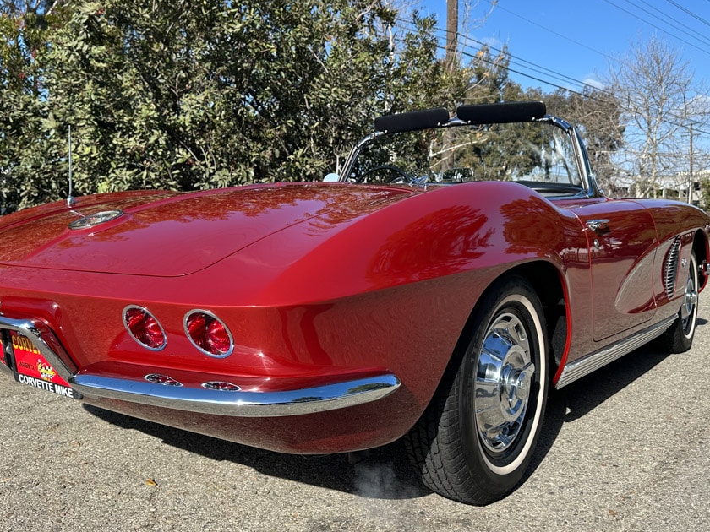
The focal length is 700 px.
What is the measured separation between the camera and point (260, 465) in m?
2.66

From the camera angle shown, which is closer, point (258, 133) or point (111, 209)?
point (111, 209)

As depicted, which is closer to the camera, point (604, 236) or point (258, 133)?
point (604, 236)

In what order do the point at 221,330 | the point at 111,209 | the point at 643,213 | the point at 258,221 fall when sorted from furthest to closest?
the point at 643,213
the point at 111,209
the point at 258,221
the point at 221,330

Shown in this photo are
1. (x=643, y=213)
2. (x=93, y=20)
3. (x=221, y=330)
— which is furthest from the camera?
(x=93, y=20)

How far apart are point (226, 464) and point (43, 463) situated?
71cm

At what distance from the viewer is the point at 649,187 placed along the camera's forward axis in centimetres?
2869

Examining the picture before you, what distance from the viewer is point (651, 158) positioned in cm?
2856

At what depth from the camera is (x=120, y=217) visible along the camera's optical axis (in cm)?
253

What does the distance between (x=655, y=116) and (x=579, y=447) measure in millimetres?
28610

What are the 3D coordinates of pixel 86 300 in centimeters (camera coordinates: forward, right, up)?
(196, -76, -10)

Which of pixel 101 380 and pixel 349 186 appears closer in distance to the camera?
pixel 101 380

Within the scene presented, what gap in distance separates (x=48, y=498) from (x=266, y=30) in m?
4.72

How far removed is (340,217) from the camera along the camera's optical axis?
6.80 feet

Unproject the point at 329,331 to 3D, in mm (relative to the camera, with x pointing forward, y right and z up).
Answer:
(1757, -66, -163)

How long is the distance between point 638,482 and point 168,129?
4.63 m

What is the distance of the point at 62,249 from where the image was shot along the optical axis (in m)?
2.28

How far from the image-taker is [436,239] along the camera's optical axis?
2.04 meters

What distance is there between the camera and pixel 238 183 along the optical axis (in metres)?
5.95

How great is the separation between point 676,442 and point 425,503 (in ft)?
3.99

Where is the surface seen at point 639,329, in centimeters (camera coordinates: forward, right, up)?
(347, 137, -31)

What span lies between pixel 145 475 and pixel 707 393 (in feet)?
9.15

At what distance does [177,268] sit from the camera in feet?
6.31
